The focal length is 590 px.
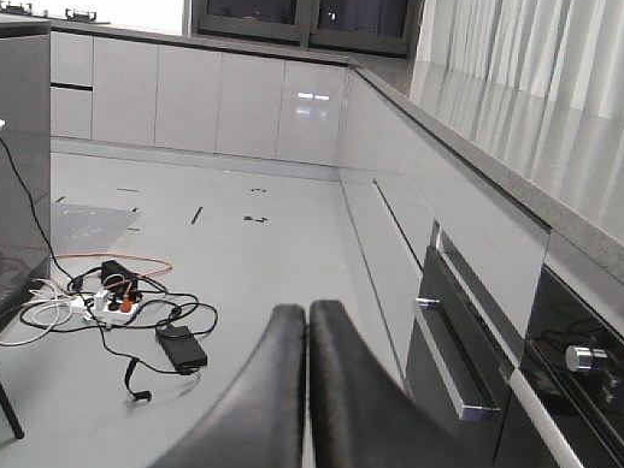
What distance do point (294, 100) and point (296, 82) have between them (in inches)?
4.53

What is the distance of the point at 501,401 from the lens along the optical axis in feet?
3.339

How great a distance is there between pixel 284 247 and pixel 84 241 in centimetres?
86.9

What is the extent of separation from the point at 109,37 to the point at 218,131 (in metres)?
0.861

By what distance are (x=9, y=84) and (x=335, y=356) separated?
1870 mm

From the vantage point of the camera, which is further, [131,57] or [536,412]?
[131,57]

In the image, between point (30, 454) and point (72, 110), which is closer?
point (30, 454)

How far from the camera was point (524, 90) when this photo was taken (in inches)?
99.40

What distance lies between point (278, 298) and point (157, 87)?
2.000m

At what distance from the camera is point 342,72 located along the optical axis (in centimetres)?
366.2

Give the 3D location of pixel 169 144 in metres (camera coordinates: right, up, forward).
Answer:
(-0.921, 0.576, 3.806)

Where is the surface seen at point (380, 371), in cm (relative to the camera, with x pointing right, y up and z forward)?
(1.0, -2.0, 9.1)

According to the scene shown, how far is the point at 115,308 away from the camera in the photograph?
200.8 centimetres

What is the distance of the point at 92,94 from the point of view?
144.47 inches

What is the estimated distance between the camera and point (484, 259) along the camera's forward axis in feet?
3.708

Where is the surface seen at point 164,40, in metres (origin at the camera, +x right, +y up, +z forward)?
(-0.899, 1.183, 3.558)

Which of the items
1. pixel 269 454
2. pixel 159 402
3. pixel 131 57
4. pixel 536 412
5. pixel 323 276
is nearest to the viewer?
pixel 269 454

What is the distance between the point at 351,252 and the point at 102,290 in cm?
115.9

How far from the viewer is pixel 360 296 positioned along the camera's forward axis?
2.362 m

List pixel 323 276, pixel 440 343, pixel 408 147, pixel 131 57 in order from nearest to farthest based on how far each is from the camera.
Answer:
pixel 440 343 < pixel 408 147 < pixel 323 276 < pixel 131 57

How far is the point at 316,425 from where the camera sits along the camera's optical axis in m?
0.104

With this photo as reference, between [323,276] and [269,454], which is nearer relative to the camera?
[269,454]

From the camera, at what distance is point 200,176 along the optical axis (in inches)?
143.85
